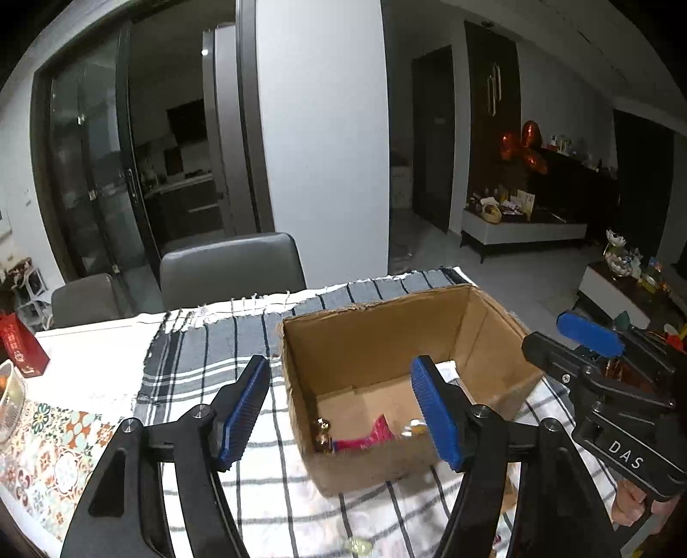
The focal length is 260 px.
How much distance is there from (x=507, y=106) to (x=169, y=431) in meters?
2.807

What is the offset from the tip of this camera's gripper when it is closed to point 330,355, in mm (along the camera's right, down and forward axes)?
(-11, 36, 162)

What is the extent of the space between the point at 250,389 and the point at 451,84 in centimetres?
284.7

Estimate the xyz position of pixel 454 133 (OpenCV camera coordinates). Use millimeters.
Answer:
(1100, -1524, 2029)

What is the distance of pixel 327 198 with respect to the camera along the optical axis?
1212mm

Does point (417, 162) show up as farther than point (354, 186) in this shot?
Yes

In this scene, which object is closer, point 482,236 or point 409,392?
point 409,392

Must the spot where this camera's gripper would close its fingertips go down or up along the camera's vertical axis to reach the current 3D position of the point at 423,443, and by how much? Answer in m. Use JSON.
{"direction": "down", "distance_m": 0.077}

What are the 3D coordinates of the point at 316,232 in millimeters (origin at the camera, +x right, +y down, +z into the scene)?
(-120, -296, 1298)

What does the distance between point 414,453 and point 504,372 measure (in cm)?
14.8

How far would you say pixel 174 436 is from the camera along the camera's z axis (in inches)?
2.40

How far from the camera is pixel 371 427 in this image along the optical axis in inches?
11.58

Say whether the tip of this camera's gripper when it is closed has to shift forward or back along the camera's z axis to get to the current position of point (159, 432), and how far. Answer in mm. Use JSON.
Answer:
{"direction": "back", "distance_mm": 66}

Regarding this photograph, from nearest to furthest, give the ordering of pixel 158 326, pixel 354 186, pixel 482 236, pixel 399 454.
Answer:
pixel 399 454, pixel 158 326, pixel 354 186, pixel 482 236

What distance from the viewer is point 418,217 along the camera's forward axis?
307.6 cm

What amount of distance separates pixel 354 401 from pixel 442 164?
276.3cm

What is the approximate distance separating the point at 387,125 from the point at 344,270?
2.635 ft

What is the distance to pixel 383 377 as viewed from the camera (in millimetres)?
344

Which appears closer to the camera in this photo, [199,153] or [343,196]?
[343,196]

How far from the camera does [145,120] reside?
2074 millimetres

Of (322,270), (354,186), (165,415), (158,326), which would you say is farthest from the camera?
(322,270)

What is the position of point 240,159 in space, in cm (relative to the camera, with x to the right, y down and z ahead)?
(-49.0, -64.7, 111.2)

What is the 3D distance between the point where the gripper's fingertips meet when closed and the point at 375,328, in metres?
0.159

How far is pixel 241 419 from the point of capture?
0.080 m

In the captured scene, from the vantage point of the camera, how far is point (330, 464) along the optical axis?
14.7 centimetres

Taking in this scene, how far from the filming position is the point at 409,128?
2.813 meters

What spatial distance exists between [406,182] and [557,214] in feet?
6.411
